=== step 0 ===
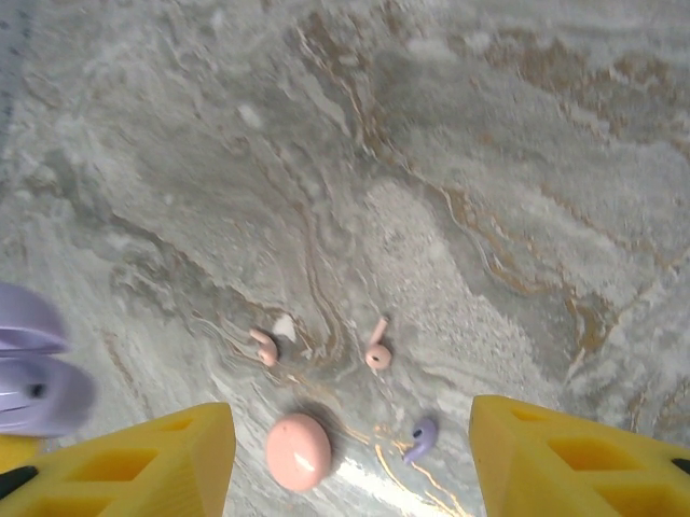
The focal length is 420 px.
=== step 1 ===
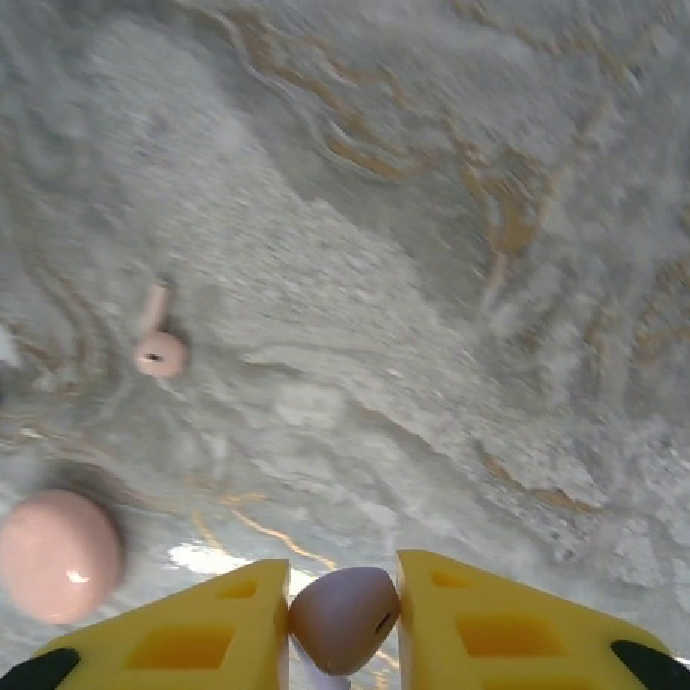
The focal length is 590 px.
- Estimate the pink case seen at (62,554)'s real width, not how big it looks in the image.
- 47mm
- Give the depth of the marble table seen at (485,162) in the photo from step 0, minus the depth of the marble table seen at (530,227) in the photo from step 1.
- 88mm
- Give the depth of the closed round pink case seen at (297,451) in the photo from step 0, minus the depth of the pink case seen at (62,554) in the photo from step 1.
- 69mm
